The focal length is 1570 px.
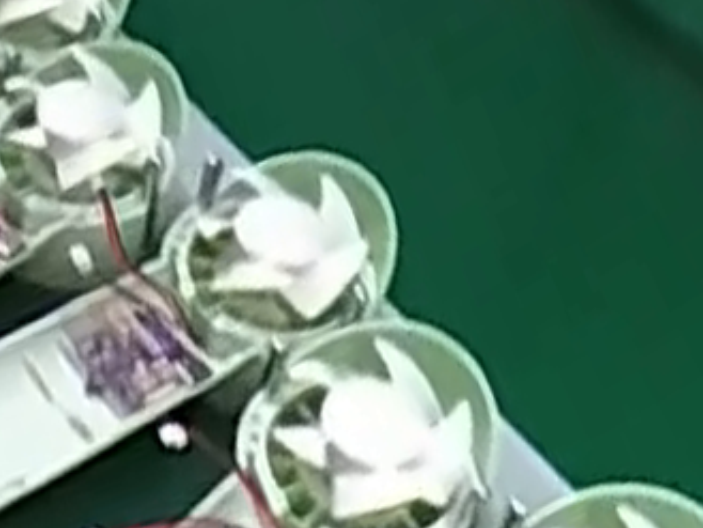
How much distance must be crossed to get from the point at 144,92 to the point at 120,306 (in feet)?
0.24

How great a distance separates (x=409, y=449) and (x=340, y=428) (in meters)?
0.02

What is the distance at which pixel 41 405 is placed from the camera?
1.387ft

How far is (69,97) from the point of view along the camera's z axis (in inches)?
18.59

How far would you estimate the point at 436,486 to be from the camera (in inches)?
15.92

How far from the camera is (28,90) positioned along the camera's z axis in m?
0.47

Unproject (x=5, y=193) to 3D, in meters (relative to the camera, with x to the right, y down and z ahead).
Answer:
(-0.104, -0.021, 0.466)

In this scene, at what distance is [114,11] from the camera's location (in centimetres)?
51.5

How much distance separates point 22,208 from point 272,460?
0.11 metres

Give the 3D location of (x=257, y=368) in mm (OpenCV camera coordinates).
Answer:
(-26, 29, 433)

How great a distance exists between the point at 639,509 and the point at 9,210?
0.20 meters

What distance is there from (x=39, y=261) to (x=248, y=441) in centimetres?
8.8

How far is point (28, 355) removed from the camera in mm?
424

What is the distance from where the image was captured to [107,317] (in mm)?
438

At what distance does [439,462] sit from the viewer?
1.324 ft

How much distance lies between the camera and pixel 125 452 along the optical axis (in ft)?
1.35

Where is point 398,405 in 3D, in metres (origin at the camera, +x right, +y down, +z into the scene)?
(0.011, 0.036, 0.411)
